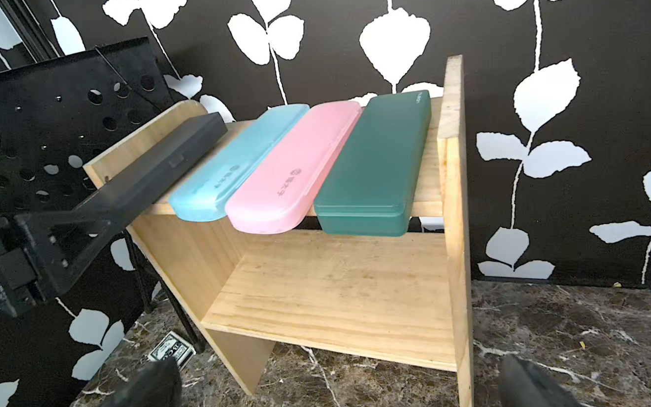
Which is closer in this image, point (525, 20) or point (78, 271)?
point (78, 271)

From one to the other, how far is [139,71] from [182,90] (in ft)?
0.505

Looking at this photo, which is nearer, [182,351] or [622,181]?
[622,181]

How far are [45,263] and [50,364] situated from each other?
2.168 ft

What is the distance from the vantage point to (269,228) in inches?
10.90

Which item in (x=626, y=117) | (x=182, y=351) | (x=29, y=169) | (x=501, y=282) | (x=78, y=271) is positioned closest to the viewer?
(x=78, y=271)

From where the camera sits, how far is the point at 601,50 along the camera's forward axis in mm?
431

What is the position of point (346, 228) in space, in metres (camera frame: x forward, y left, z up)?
(0.250, -0.016, -0.017)

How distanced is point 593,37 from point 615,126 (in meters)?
0.135

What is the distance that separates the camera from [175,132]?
17.78 inches

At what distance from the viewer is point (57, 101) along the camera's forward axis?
0.533 meters

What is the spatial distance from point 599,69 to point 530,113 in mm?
97

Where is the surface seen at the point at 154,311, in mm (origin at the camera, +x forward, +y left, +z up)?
(888, 441, -258)

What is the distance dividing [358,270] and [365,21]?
1.180 feet

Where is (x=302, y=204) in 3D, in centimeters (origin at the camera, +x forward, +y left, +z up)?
(27.7, 1.8, 0.0)

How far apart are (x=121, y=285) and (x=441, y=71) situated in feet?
2.924

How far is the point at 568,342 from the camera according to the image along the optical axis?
0.566 metres

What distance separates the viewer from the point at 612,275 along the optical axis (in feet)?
2.047

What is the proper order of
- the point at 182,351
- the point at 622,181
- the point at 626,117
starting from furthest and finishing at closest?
the point at 182,351
the point at 622,181
the point at 626,117

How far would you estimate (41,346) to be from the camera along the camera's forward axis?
730 mm

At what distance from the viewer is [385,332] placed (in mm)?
430

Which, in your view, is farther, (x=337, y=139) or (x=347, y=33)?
(x=347, y=33)

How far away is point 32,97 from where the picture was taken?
525 millimetres
